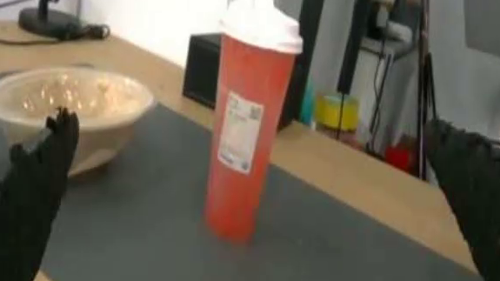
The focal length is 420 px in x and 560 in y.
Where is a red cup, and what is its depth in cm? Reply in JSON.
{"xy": [253, 77], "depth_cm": 41.3}
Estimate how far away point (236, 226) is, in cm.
47.2
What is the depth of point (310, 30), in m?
1.028
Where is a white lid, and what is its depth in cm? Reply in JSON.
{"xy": [253, 21], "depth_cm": 41.4}
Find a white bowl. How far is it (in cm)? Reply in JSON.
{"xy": [109, 101], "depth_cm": 58.8}
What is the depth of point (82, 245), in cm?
41.4
